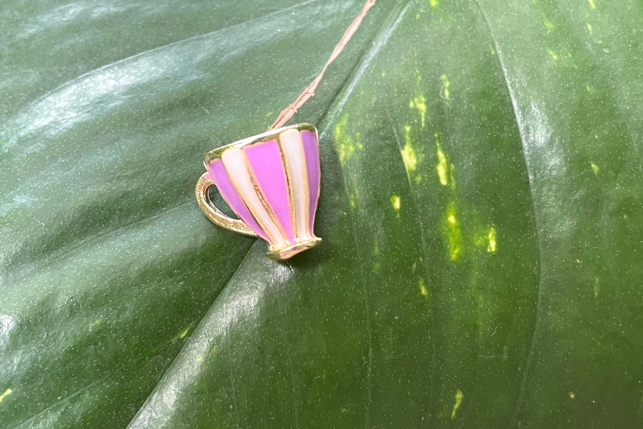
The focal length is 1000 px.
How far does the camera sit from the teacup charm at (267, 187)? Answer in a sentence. From where the picture was taken, the teacup charm at (267, 187) is about 11.3 centimeters away.
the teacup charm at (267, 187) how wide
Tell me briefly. The teacup charm at (267, 187) is roughly 1.4 centimeters across.
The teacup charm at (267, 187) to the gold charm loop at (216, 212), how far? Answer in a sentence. The vector from the teacup charm at (267, 187) to the gold charm loop at (216, 212) has a length of 0.7 centimeters.
